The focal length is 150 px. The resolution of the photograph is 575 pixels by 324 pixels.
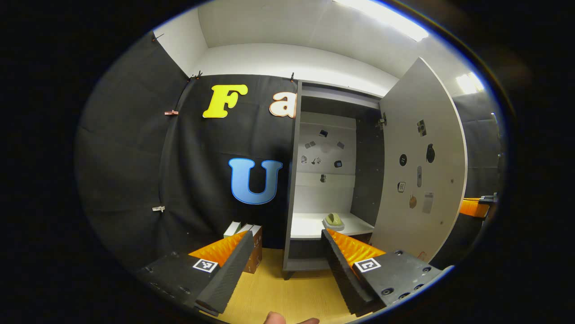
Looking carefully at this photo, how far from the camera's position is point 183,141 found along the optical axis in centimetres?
71.1

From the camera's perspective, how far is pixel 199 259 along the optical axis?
70 mm

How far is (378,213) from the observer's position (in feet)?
1.452

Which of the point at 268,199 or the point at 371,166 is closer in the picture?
the point at 371,166

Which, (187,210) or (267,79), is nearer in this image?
(187,210)

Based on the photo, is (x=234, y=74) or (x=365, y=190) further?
(x=234, y=74)

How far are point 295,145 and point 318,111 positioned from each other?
414 millimetres

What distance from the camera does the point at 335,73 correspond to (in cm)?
98.1

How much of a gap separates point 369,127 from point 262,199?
2.405 feet

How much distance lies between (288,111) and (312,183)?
55.1cm

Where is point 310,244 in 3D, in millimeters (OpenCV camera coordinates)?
(121, 459, 619)

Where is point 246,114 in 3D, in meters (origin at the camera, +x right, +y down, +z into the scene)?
(-0.254, -0.366, 0.841)

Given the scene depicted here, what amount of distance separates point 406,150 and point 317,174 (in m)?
0.461

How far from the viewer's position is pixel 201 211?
741mm

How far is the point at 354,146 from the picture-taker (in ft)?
2.467

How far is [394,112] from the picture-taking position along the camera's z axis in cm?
38.8

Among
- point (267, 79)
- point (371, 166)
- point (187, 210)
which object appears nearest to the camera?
point (371, 166)

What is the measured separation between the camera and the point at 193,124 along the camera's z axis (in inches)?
29.47

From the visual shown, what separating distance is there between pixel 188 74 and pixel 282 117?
950mm

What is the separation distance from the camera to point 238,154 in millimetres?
814

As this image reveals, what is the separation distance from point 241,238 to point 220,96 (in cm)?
100.1

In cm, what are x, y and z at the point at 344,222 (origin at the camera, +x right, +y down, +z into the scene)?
(26.0, 29.3, 55.8)

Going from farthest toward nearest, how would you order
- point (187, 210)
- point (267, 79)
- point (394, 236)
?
point (267, 79) > point (187, 210) > point (394, 236)
